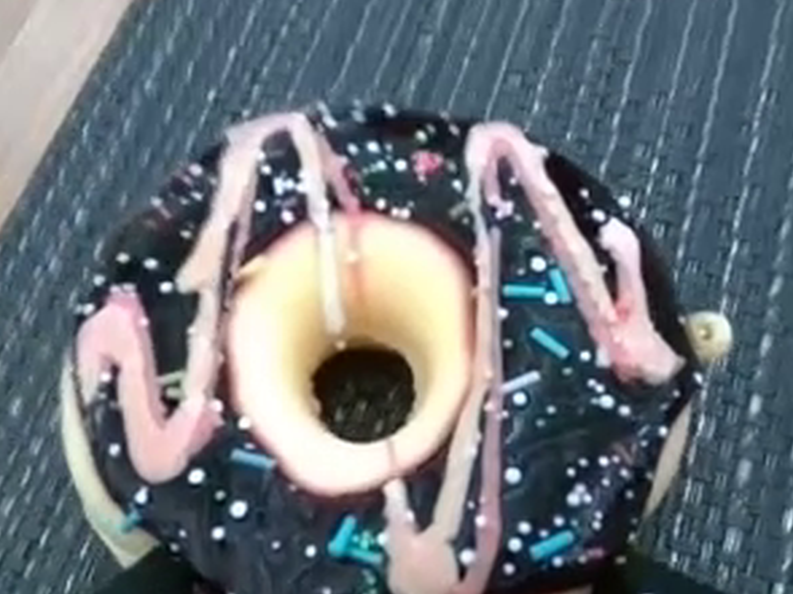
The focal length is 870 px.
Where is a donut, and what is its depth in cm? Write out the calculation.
Location: (391, 356)
Edge pixels: (108, 245), (619, 564)
Size in the image = sqrt((619 - 108)^2 + (564 - 245)^2) = 602 px
Real size: about 7.4 cm
Depth = focal length * real size / size in the image = 870 * 7.4 / 602 = 10.7 cm
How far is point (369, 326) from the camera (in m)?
0.110
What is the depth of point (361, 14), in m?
0.167
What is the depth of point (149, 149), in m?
0.159
